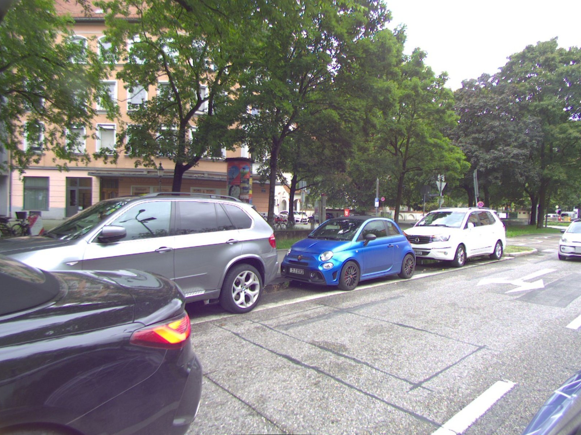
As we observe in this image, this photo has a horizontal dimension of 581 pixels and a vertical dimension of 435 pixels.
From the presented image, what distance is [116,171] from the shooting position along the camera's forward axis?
28335 mm

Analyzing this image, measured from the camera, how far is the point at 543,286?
8066mm

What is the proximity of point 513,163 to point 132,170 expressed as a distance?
3071cm

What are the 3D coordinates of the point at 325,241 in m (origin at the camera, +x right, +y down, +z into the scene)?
(0.73, 0.48, 7.65)

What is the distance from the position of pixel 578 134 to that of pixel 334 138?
86.0 feet

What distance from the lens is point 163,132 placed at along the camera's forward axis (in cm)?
1934

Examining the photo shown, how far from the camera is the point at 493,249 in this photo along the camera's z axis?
41.7 ft

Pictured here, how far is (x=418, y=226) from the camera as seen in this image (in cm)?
1193

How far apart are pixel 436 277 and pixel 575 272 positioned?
445cm

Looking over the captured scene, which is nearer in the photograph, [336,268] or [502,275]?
[336,268]

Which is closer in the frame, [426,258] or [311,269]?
[311,269]

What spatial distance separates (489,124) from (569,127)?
5.85 meters

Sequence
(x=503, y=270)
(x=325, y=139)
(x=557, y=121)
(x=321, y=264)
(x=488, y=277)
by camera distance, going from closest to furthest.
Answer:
(x=321, y=264) < (x=488, y=277) < (x=503, y=270) < (x=325, y=139) < (x=557, y=121)

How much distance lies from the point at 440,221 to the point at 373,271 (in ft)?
20.9

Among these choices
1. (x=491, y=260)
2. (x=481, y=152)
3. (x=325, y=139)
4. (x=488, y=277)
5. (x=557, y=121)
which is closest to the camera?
(x=488, y=277)

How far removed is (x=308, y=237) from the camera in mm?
8173

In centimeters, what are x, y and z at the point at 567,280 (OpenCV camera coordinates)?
(653, 142, 880)

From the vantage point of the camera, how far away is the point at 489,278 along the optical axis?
8.89 metres

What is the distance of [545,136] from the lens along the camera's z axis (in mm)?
29652

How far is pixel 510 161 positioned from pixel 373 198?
20.4 meters

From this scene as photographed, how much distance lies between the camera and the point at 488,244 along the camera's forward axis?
1238cm

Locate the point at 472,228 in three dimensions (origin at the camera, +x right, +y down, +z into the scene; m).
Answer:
(5.71, 0.32, 11.56)

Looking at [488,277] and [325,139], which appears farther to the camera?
[325,139]
